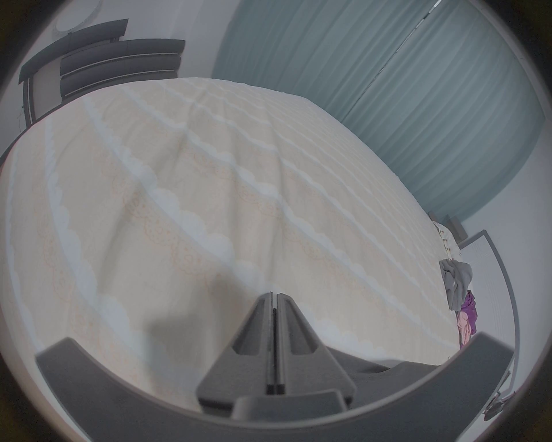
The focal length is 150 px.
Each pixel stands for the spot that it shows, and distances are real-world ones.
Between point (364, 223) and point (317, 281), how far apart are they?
14.9 cm

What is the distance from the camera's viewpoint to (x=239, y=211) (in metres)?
0.12

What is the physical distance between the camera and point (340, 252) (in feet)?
0.52

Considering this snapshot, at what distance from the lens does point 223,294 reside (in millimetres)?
87

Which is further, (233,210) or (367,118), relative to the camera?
(367,118)

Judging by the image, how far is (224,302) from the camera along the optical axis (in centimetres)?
8.5

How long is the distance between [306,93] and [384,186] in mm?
1239

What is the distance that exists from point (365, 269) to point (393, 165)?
148.5 centimetres

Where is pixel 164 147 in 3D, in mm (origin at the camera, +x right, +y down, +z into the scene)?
(-114, -76, 123)

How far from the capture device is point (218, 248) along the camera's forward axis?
101 mm

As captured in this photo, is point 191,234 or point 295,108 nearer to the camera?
point 191,234

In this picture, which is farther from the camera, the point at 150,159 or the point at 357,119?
the point at 357,119

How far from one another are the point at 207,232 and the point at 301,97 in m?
1.12

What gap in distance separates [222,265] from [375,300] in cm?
17.5

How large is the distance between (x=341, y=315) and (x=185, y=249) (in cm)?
14.0

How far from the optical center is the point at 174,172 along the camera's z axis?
0.377 ft

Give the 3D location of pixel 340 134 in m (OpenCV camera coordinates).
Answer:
(0.290, -0.380, 0.570)

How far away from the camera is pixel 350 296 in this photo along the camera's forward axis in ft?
0.43

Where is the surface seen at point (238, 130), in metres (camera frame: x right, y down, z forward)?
(-0.054, -0.134, 0.199)

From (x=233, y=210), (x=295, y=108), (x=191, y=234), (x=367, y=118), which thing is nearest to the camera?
(x=191, y=234)

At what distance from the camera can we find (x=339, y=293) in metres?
0.13

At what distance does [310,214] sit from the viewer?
0.547 ft

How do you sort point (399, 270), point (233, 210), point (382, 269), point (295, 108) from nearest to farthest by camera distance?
point (233, 210) < point (382, 269) < point (399, 270) < point (295, 108)
